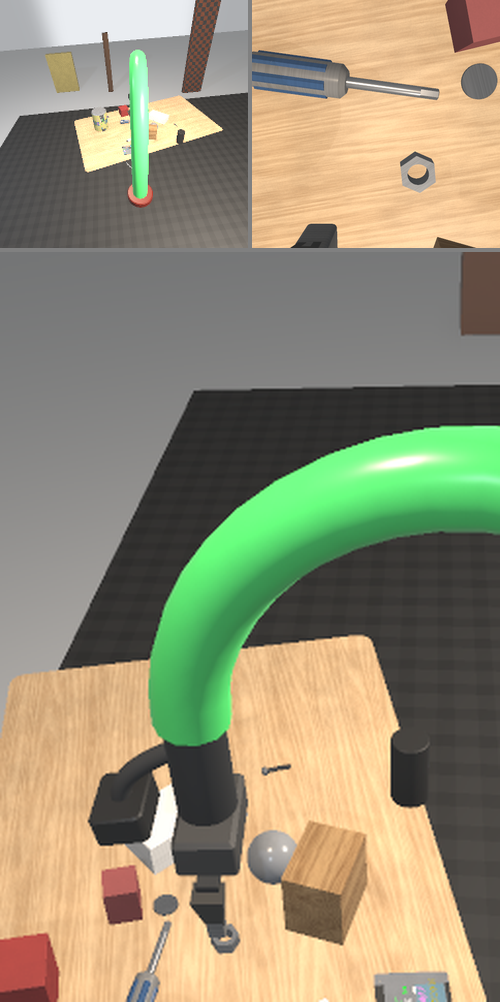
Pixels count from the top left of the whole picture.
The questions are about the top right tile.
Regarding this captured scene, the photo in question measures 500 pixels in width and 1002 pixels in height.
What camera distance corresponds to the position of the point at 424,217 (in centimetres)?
15.5

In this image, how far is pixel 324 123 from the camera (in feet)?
0.492

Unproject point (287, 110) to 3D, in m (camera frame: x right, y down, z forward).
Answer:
(-0.052, -0.008, 0.150)

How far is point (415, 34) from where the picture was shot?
0.456ft

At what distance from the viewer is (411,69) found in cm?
14.2

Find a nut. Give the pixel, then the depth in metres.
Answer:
(420, 181), 0.145 metres

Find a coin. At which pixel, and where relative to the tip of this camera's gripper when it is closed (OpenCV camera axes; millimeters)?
(478, 81), offset (43, -66, 50)

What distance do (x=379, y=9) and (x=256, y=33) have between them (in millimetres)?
71

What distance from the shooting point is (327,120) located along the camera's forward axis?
149mm

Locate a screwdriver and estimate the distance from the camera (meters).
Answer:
(316, 77), 0.127 meters

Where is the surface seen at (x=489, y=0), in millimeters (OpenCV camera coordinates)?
(48, -53, 103)

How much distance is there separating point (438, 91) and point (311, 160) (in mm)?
86

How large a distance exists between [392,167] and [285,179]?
0.217ft

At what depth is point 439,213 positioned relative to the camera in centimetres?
15.4

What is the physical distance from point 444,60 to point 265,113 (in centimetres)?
11.0

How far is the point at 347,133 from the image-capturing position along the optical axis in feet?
0.492

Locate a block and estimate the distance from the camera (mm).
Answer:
[487,21], 105 mm

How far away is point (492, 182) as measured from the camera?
0.488 feet
